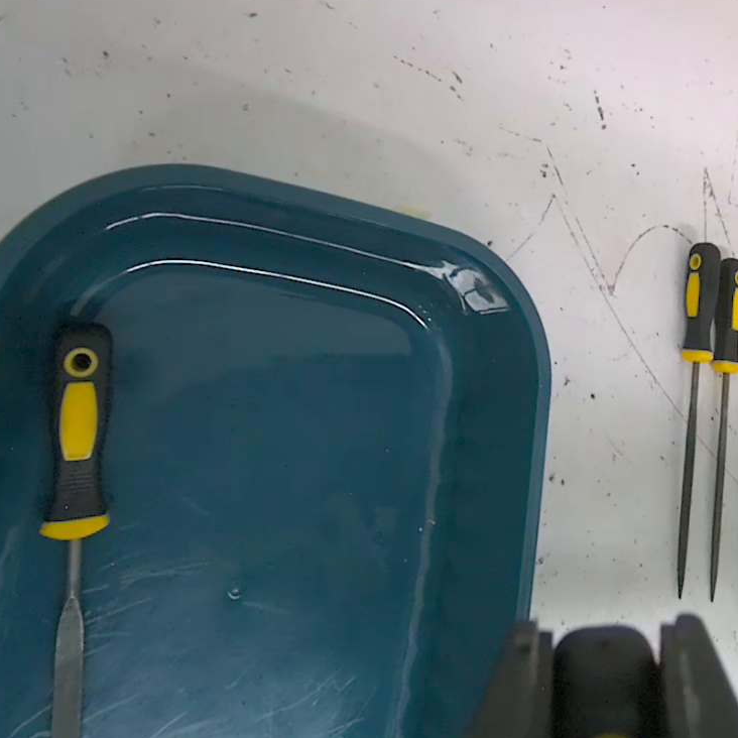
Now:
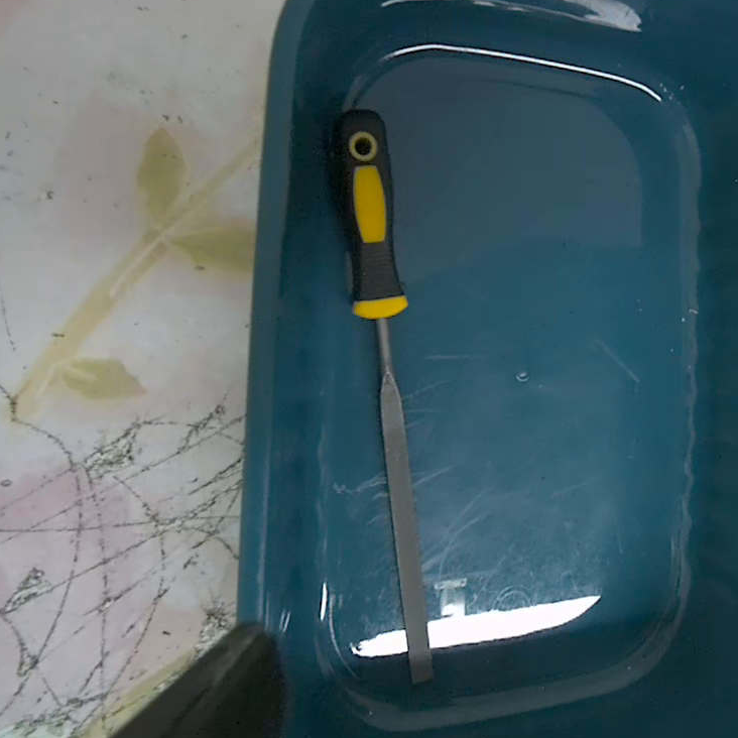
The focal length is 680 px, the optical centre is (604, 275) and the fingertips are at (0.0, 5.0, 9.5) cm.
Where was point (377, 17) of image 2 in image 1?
[133, 231]
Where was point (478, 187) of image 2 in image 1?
[219, 398]
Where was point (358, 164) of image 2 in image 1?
[72, 380]
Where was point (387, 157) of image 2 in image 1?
[110, 372]
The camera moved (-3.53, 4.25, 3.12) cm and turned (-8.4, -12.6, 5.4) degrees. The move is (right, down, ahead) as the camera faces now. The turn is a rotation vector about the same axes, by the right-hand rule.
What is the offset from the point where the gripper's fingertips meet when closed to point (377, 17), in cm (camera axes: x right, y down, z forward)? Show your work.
Match in image 1: (133, 231)
Lens distortion: small, but non-square pixels can throw off triangulation
Depth by eye ≈ 21.4 cm
Right of the camera ≈ -7.1 cm
Down from the camera ≈ -7.6 cm
From the fingertips = (right, down, depth) − fingertips = (-7.1, -7.6, 21.4) − (0.0, 5.0, 9.5) = (-7.1, -12.6, 11.9) cm
Is that point where the fingertips would close? no
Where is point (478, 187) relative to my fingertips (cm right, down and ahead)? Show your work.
Match in image 1: (219, 398)
Lens distortion: small, but non-square pixels can throw off triangulation
Depth by eye ≈ 24.2 cm
Right of the camera ≈ -4.5 cm
Down from the camera ≈ -2.9 cm
From the fingertips = (right, down, depth) − fingertips = (-4.5, -2.9, 24.2) − (0.0, 5.0, 9.5) = (-4.5, -7.9, 14.7) cm
Is that point where the fingertips would close? no
